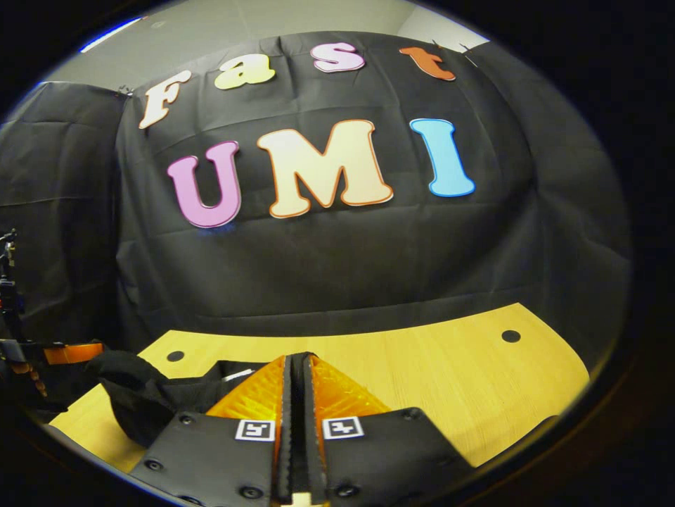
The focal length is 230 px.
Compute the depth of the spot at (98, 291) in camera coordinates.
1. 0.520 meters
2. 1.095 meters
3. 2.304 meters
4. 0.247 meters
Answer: 1.
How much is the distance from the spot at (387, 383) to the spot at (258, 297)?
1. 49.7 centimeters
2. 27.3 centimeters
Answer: 1.
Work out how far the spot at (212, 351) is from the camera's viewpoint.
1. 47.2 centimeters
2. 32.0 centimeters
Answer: 1.
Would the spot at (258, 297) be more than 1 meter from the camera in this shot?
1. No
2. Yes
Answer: 1.
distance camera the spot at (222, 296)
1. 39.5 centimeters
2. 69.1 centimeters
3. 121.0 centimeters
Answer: 2.
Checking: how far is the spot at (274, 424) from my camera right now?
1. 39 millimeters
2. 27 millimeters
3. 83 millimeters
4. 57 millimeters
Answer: 4.
